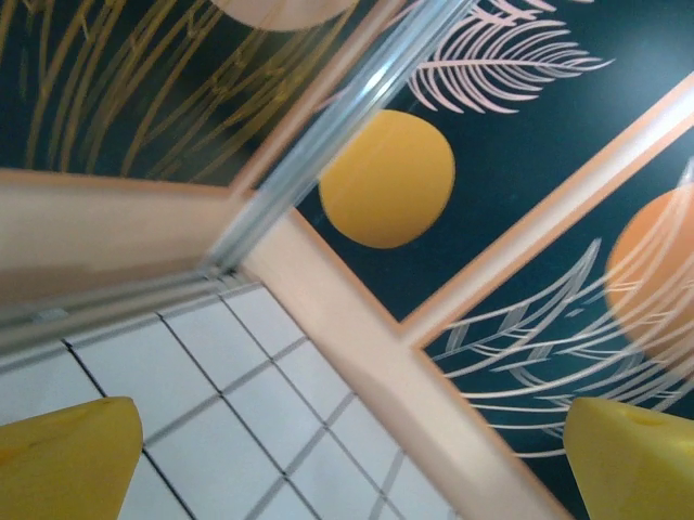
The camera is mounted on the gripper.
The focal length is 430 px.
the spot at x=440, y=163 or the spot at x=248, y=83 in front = spot at x=248, y=83
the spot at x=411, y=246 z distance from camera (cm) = 55
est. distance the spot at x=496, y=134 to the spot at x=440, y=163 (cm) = 7
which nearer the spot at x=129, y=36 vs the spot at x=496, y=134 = spot at x=129, y=36
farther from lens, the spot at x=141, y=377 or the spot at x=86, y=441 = spot at x=141, y=377
